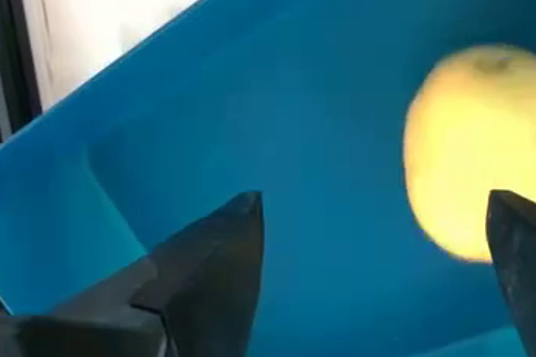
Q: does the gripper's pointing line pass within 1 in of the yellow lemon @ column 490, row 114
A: no
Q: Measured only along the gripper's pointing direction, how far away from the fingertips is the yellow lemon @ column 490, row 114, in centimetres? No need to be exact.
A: 6 cm
